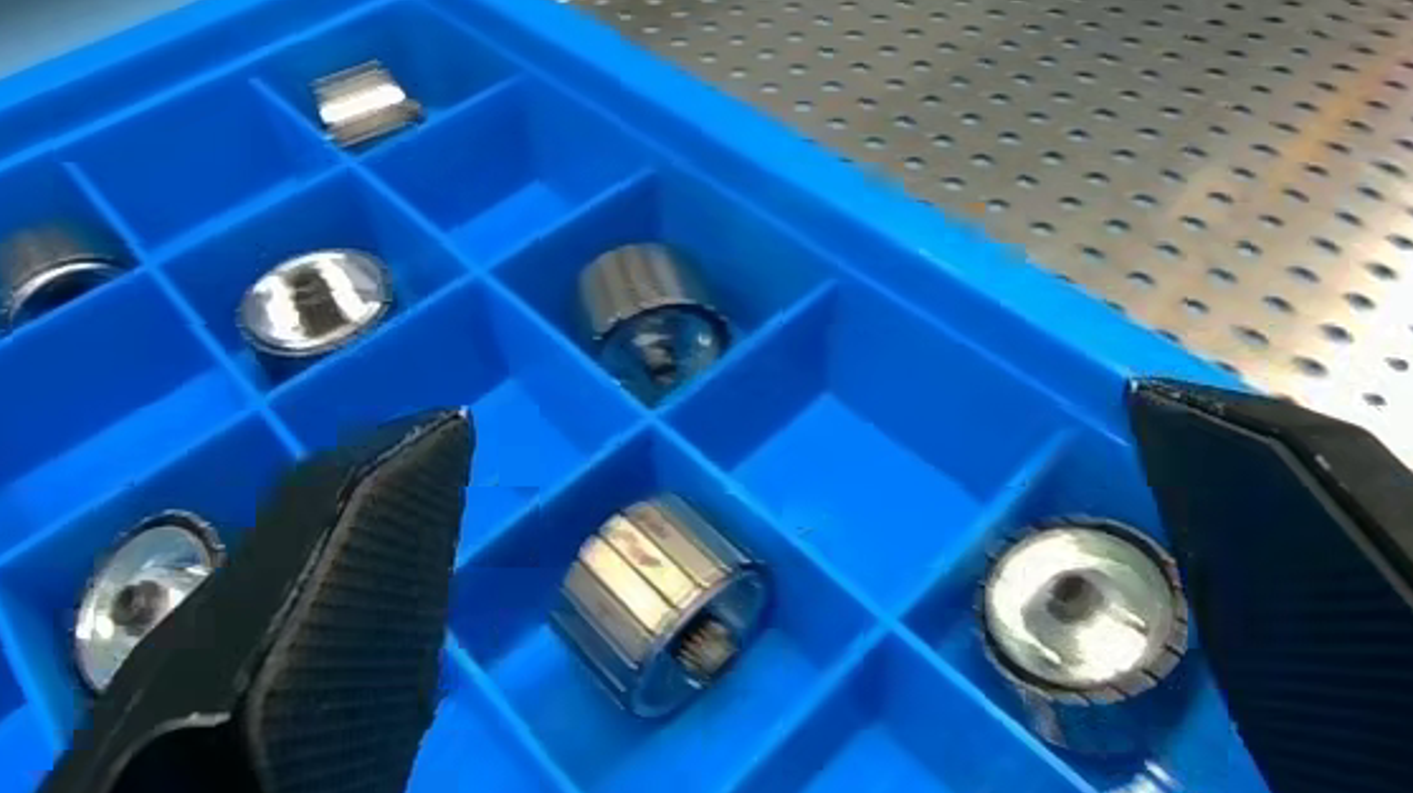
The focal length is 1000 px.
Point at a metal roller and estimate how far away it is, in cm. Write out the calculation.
Location: (664, 599)
Edges: (593, 670), (726, 537)
Size in the image = √((726 − 593)² + (670 − 537)²) = 188 px
Physical size ≈ 3.2 cm
Distance from the camera = focal length × physical size ÷ size in the image = 1000 × 3.2 ÷ 188 = 17.0 cm
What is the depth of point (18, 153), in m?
0.234
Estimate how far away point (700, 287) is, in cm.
22.2
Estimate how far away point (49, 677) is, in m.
0.161
